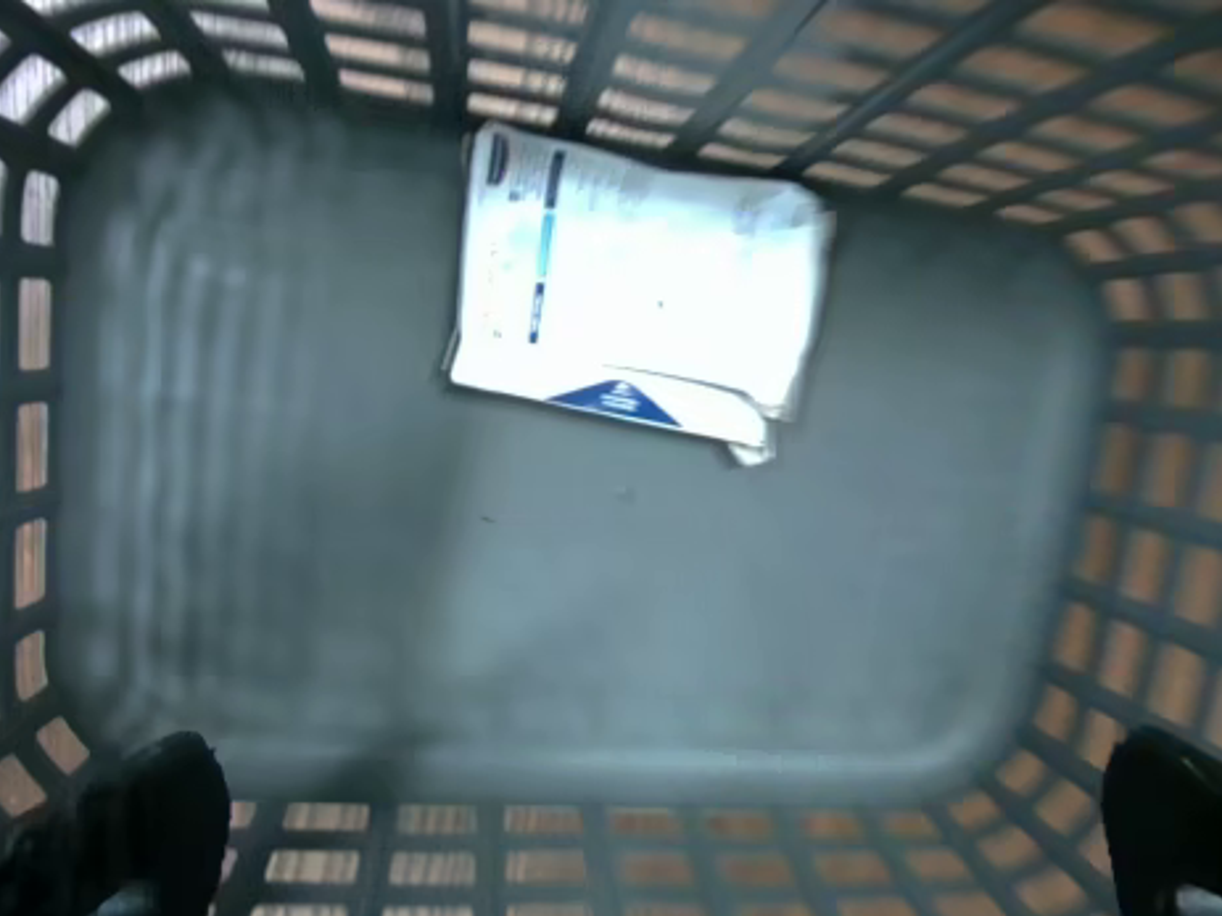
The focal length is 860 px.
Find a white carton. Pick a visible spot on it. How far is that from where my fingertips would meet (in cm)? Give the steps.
Where the fingertips would meet: at (660, 780), depth ≈ 9.5 cm
White carton: at (642, 267), depth ≈ 27.2 cm
Ahead = object depth − fingertip depth = 27.2 − 9.5 = 17.7 cm
Right of the fingertips ≈ -0.8 cm
Down from the fingertips ≈ -10.0 cm
Straight-line distance = √(ahead² + right² + down²) = √(17.7² + (-0.8)² + (-10.0)²) = 20.3 cm
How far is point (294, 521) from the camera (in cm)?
28.7
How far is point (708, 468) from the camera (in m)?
0.310
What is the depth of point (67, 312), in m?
0.254
